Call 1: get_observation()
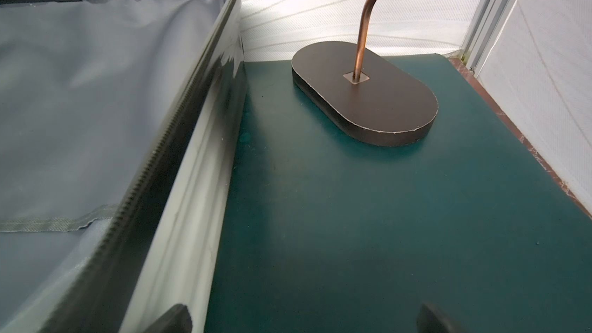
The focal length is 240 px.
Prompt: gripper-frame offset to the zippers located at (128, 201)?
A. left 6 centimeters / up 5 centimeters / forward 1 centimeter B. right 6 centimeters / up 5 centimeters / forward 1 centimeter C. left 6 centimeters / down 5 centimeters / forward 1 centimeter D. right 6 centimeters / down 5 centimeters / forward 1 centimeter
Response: A

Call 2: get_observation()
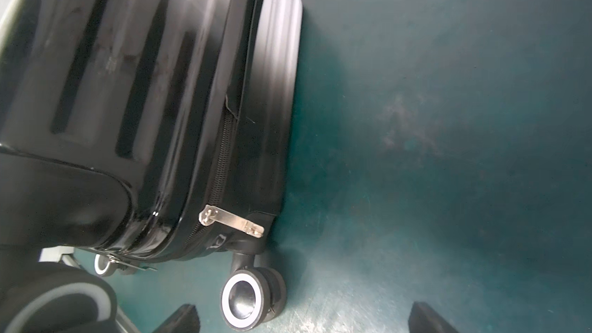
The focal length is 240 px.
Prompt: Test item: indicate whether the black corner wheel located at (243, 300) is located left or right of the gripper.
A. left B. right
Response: A

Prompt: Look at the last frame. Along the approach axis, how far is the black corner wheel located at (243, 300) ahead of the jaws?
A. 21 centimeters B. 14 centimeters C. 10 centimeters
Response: C

